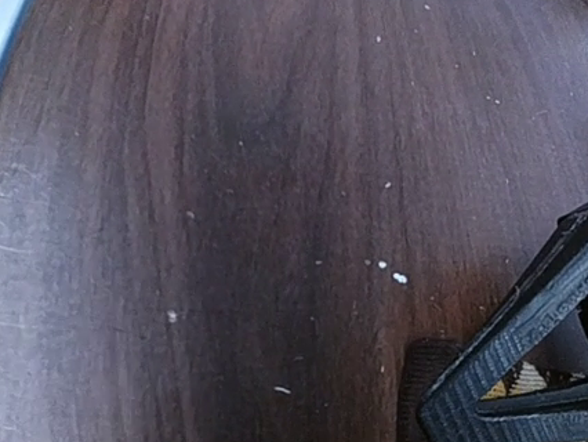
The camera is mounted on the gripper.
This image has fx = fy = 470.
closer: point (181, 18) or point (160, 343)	point (160, 343)
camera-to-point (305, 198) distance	141 mm
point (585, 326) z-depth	128 mm
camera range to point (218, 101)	143 mm
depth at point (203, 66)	146 mm
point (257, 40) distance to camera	159 mm
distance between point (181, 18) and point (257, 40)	28 mm
